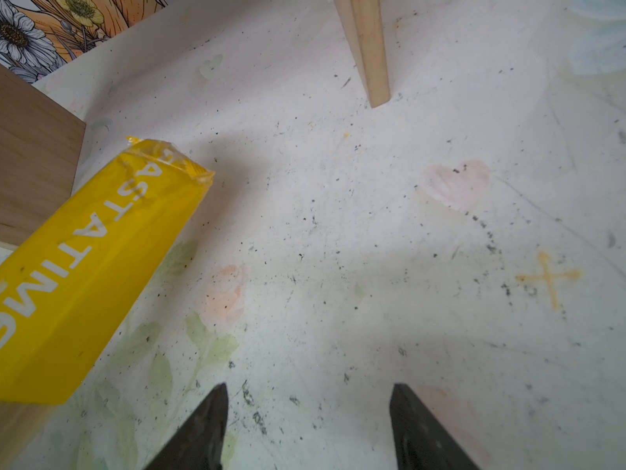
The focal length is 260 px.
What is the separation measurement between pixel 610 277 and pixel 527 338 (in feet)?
0.148

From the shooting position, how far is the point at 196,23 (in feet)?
1.181

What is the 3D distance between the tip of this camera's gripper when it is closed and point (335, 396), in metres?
0.065

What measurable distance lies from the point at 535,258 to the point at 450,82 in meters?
0.125

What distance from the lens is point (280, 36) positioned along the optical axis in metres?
0.282

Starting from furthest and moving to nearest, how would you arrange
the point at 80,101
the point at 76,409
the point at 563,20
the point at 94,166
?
the point at 80,101
the point at 94,166
the point at 76,409
the point at 563,20

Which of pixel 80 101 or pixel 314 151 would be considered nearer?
pixel 314 151

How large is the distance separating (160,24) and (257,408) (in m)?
0.499

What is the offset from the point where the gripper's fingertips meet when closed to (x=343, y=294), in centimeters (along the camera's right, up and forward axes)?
(2.1, 1.9, 7.4)

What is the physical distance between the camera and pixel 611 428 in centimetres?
10.6

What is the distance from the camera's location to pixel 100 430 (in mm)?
197

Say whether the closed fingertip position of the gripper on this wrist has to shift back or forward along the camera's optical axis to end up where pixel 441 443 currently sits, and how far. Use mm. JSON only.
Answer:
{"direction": "back", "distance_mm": 28}

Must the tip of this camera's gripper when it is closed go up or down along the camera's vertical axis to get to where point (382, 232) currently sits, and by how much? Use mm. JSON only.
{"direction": "up", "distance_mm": 56}

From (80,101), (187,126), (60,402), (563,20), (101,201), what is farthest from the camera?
(80,101)

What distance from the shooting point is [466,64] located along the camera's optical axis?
0.191m

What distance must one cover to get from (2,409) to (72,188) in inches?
12.42

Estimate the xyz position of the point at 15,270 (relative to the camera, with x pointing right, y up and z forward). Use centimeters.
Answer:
(-14.8, -1.6, 12.8)

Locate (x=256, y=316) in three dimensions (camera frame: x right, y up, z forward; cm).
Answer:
(-4.0, -5.4, 18.2)

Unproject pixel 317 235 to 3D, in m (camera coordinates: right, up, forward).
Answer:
(0.003, -0.001, 0.186)

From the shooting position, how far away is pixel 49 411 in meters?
0.122

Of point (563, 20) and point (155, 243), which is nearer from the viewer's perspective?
point (155, 243)

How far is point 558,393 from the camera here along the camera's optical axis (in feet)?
0.379

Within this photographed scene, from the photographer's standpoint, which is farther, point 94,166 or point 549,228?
point 94,166

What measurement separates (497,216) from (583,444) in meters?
0.102

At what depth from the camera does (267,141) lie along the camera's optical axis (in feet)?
0.777

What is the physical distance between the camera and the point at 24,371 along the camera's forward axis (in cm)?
11.3

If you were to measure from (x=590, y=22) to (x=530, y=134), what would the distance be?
78 millimetres
